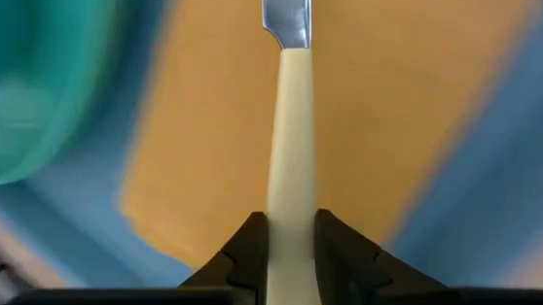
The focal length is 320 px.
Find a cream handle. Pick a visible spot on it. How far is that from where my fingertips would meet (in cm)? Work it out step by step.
Where the fingertips would meet: pixel (287, 223), depth ≈ 10.9 cm
Cream handle: pixel (292, 288), depth ≈ 9.2 cm
Ahead = object depth − fingertip depth = 9.2 − 10.9 = -1.7 cm
Right of the fingertips ≈ 0.0 cm
Down from the fingertips ≈ 1.7 cm
Distance = √(ahead² + right² + down²) = √((-1.7)² + 0.0² + 1.7²) = 2.4 cm
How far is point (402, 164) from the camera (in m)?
0.12
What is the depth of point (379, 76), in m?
0.11
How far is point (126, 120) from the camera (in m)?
0.17
